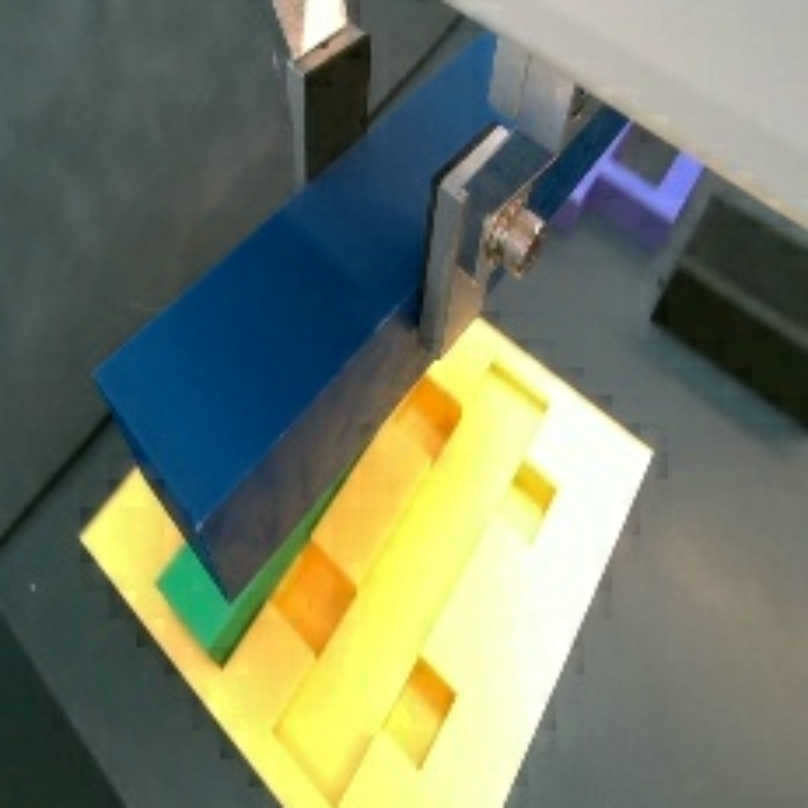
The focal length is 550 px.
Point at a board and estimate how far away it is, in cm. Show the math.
Pixel: (561, 585)
Endpoints: (214, 719), (609, 418)
Size in pixels = √((609 - 214)² + (719 - 418)²) = 497 px
True size ≈ 24.9 cm
Distance = focal length · true size / size in pixels = 550 · 24.9 / 497 = 27.6 cm
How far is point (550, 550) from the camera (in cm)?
29.1
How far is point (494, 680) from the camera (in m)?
0.266
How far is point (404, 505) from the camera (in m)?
0.304
